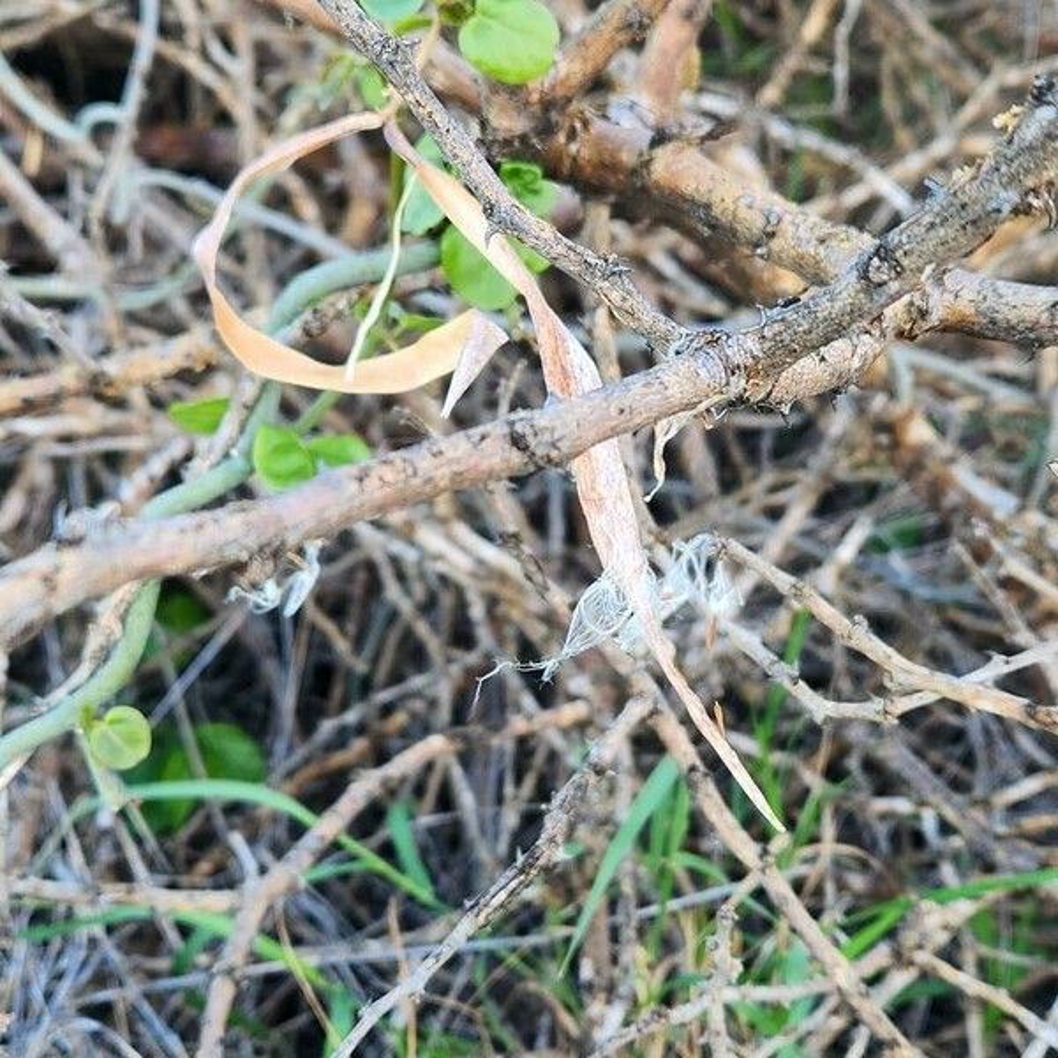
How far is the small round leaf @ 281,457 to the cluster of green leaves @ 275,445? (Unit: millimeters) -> 2 mm
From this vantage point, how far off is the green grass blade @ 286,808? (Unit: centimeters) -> 37 cm
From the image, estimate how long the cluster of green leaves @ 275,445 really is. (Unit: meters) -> 0.03 m
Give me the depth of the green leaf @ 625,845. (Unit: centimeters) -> 36 cm
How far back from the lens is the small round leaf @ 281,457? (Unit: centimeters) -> 34 cm
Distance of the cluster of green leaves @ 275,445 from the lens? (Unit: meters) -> 0.34 m
